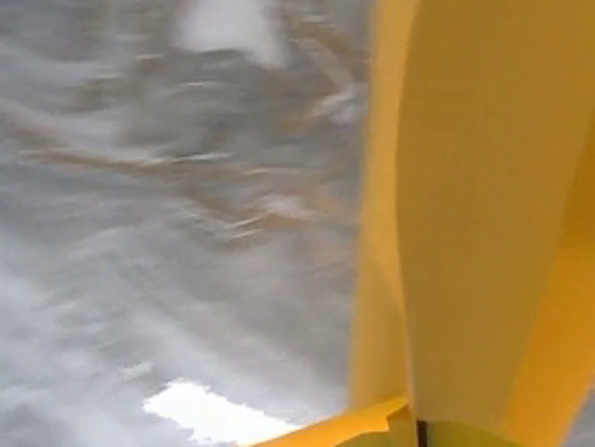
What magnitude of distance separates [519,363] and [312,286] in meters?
0.042

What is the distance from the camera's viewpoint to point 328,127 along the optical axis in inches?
6.28

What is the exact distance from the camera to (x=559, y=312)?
5.88 inches

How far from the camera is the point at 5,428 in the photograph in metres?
0.200

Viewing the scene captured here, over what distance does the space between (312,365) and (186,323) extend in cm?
2.8

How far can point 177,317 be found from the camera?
0.179 metres

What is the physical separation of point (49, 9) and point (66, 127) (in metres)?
0.024

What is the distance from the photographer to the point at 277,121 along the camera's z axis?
0.163 metres

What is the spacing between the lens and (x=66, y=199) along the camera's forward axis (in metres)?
0.184

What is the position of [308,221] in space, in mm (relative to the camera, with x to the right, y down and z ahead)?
(2, -1, 164)

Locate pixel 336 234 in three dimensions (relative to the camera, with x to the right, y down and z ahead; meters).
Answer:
(0.008, 0.002, 0.162)

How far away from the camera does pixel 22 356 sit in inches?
7.67

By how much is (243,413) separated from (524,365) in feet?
0.192

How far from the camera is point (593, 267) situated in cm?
14.6

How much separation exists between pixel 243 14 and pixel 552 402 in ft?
0.302

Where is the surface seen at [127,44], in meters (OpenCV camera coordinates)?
(-0.033, -0.036, 0.172)

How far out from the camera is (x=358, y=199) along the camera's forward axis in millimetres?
160

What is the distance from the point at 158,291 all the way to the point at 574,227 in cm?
8.4
